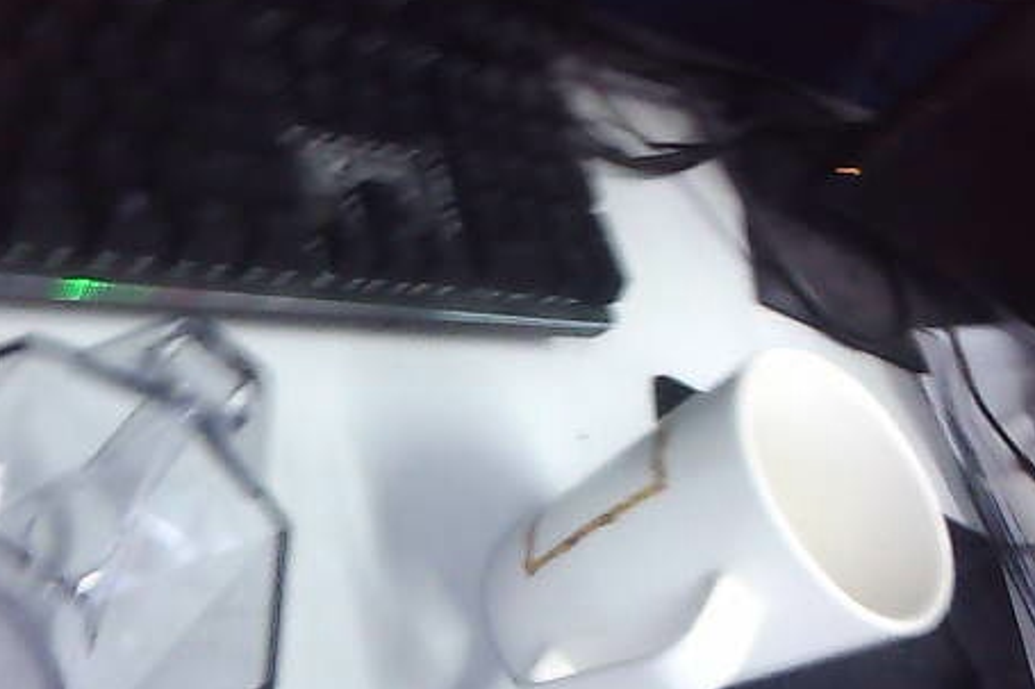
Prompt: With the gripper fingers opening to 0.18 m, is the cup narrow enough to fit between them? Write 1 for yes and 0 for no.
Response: 1

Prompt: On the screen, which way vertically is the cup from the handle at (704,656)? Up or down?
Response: up

